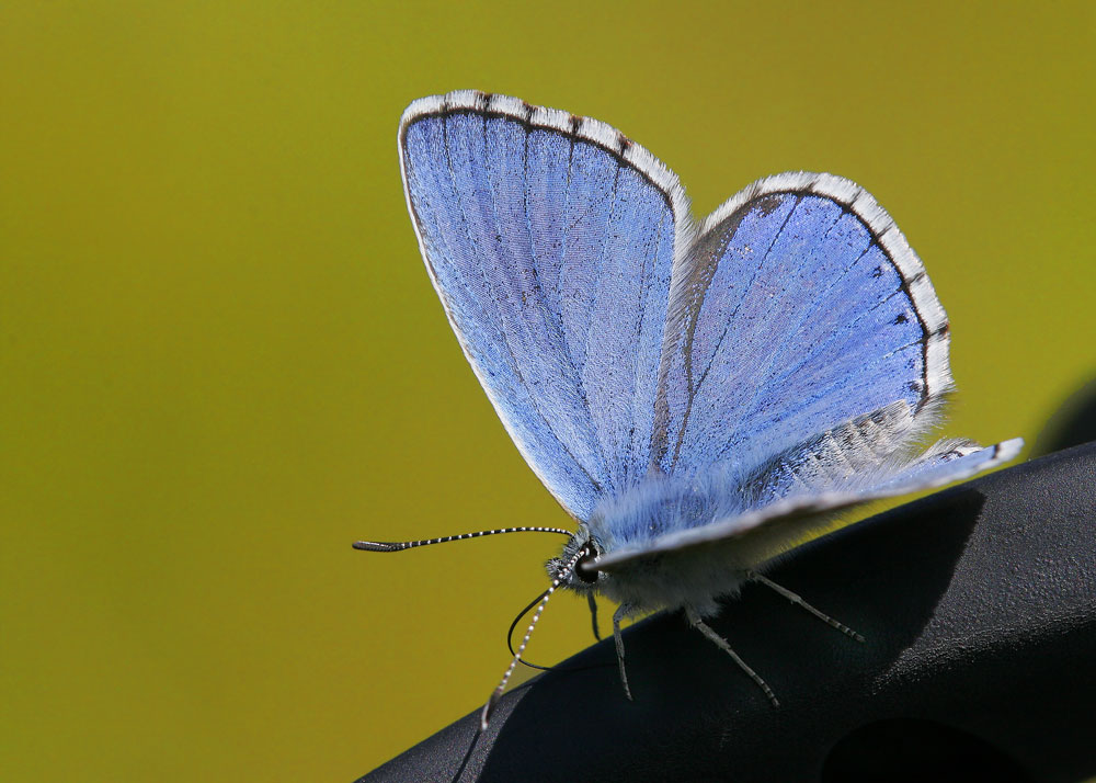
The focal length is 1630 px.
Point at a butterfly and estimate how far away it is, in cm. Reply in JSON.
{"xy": [677, 349], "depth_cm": 6.3}
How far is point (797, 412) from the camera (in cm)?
6.1
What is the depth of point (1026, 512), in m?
0.048
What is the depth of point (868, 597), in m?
0.048
